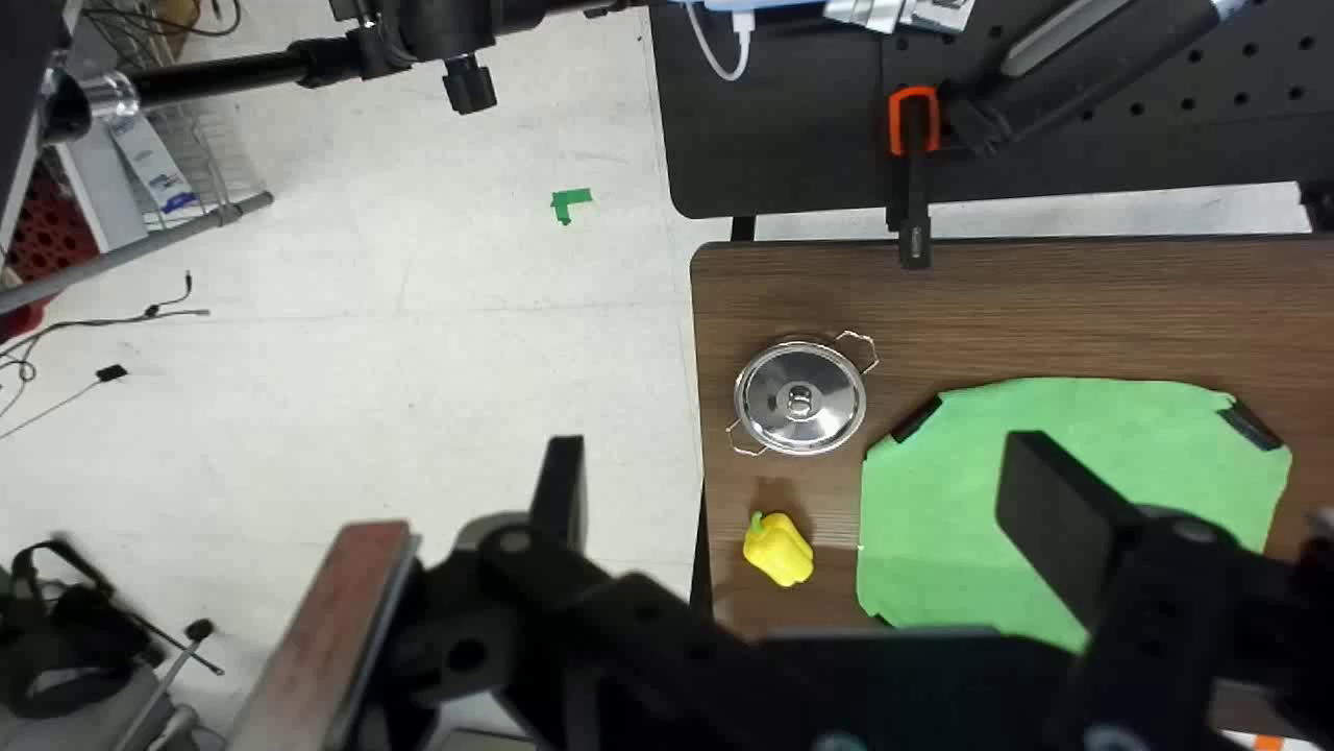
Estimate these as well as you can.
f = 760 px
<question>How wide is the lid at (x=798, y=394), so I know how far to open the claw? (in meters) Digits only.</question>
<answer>0.104</answer>
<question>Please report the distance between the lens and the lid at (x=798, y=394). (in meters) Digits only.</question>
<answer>0.613</answer>
